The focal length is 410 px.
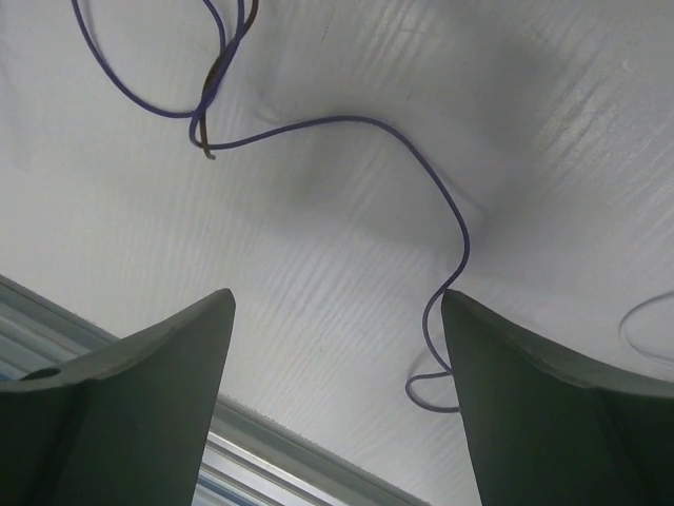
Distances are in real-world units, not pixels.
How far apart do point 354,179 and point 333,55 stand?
0.04 meters

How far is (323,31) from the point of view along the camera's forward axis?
0.14 m

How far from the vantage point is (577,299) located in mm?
164

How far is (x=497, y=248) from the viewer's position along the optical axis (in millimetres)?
161

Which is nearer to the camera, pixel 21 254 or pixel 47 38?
pixel 47 38

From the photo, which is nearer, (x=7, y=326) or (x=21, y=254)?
(x=21, y=254)

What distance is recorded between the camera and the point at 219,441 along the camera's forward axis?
26.5 centimetres

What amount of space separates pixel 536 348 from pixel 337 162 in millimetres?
97

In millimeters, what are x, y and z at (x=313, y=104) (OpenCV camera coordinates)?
(-11, -53, 149)

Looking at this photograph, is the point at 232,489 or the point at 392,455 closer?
the point at 392,455

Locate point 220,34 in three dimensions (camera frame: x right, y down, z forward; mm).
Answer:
(-43, -76, 144)

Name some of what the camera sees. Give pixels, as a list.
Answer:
- purple wire (425, 164)

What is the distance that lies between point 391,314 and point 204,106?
11.6cm

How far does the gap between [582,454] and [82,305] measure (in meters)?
0.25

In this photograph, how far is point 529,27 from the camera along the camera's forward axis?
124 millimetres

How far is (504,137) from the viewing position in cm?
14.1

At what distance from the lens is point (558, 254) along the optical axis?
0.513 ft

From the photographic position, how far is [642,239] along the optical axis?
147 mm
